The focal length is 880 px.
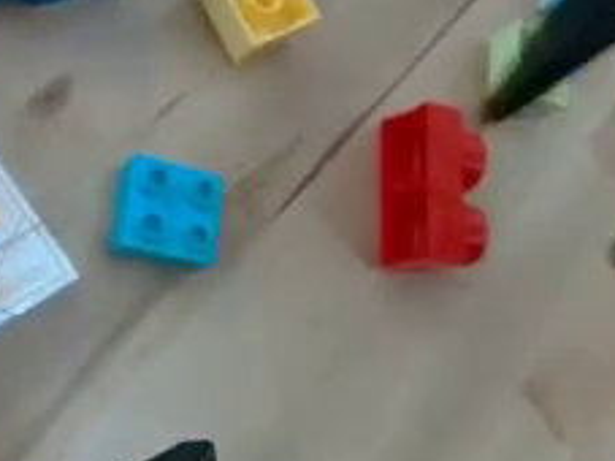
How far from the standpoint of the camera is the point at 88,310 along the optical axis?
0.309m

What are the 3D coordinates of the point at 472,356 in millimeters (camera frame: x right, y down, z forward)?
(72, 55, 374)

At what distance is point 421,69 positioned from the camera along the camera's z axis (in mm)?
389

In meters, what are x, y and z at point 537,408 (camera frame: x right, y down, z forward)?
(0.105, 0.080, 0.384)

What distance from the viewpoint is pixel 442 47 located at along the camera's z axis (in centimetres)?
39.6

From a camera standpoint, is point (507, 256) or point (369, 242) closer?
point (369, 242)

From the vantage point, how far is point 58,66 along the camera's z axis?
1.053ft

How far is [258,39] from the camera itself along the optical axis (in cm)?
33.1

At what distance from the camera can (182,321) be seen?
323 millimetres

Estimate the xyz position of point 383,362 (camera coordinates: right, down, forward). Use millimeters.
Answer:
(31, 54, 354)

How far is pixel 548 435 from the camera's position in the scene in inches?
15.14

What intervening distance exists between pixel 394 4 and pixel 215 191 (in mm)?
133

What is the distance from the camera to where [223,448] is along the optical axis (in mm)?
320

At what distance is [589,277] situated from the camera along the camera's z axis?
0.412 m

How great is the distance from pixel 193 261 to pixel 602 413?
21.5 cm

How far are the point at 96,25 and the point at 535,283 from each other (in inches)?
8.33

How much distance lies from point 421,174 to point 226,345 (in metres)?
0.100

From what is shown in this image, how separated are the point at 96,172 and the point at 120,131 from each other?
0.018 metres

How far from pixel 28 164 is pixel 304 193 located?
100mm
